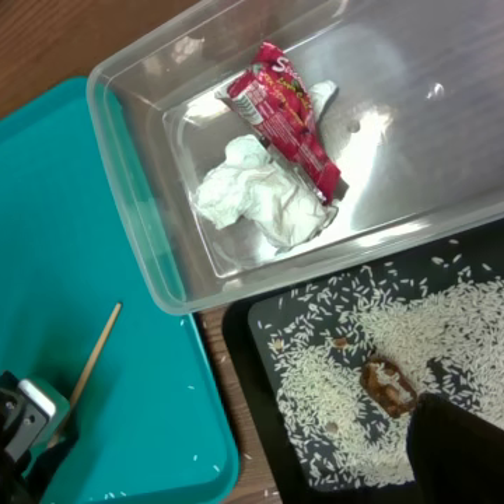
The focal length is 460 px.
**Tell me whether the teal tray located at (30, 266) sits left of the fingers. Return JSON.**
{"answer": true}

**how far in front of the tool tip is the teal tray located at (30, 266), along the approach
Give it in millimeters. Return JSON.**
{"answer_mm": 352}

